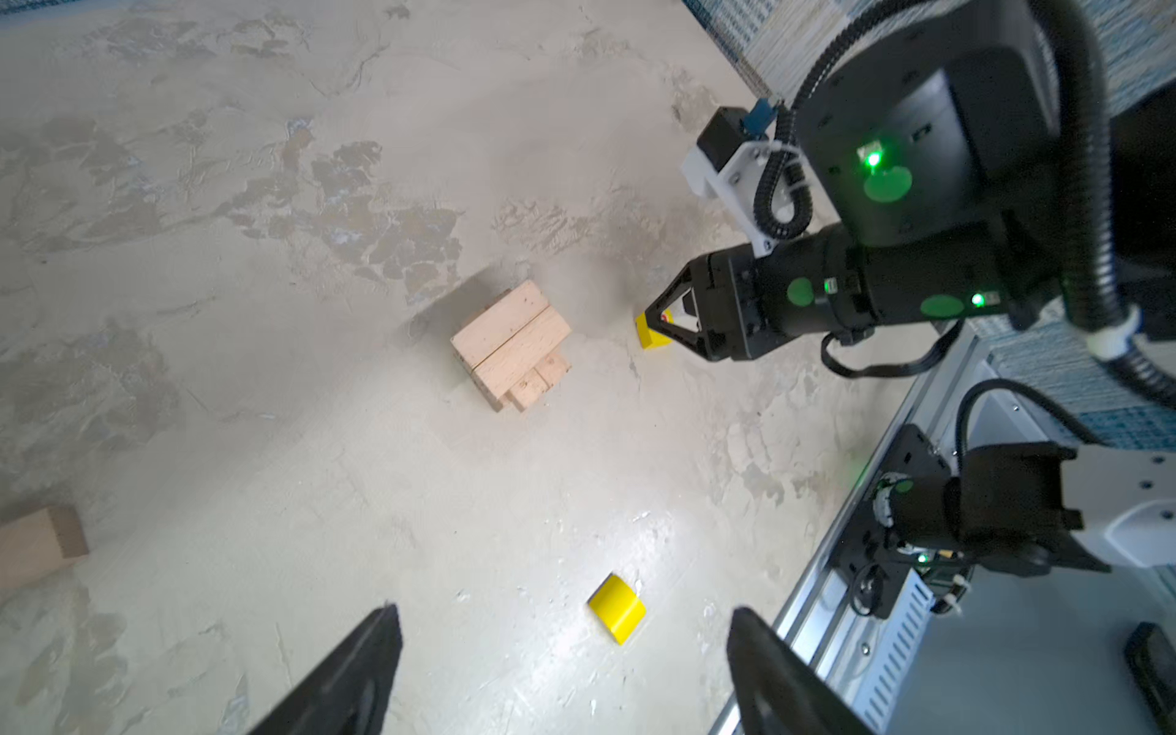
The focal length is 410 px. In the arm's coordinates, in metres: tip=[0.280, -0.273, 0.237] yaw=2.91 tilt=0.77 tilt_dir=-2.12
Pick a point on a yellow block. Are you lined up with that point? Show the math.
Yellow block: at (614, 603)
Going straight down, the gripper lands at: (472, 508)
Gap right in the image ~ 0.105 m
Gap up in the image ~ -0.066 m
Image right, in the arm's axes = (cos(yaw), sin(yaw)) = (cos(2.91), sin(2.91)) = (-0.973, 0.230)
Image up, in the arm's axes = (-sin(yaw), cos(yaw)) = (-0.230, -0.973)
Move = gap right * image right + gap up * image up = 0.105 * (-0.973, 0.230) + (-0.066) * (-0.230, -0.973) = (-0.087, 0.088) m
Target = tip + move = (0.280, -0.273) + (-0.087, 0.088) = (0.193, -0.185) m
Length of the move = sqrt((-0.087)**2 + 0.088**2) = 0.124 m
Lined up (within 0.02 m)? 0.124 >= 0.02, so no
